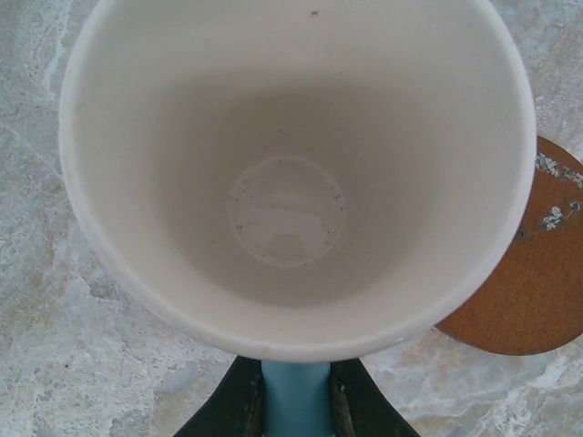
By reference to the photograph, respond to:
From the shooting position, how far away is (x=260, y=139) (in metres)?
0.141

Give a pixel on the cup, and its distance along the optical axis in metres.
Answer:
[291, 155], 0.161 metres

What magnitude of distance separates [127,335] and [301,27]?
0.497 ft

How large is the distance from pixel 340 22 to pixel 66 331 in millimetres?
175

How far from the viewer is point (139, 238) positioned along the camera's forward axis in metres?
0.068

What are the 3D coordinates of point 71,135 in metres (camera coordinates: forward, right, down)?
(0.059, -0.037, -0.014)

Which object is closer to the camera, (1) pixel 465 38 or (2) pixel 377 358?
(1) pixel 465 38

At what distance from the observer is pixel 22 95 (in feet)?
0.610

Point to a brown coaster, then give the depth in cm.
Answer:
(533, 274), 16.6 cm

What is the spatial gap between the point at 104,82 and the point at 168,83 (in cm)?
1.9

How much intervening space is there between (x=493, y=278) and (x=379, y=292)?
119mm

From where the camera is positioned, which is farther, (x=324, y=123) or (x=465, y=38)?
(x=324, y=123)

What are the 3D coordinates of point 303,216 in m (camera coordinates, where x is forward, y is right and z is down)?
(0.161, 0.006, -0.002)

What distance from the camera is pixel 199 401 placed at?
0.163 meters

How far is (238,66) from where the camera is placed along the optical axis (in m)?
0.097

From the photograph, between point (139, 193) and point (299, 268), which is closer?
point (139, 193)

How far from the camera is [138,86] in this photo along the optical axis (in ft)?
0.246

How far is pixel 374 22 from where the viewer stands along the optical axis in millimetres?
82

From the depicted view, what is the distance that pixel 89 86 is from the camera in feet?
0.207
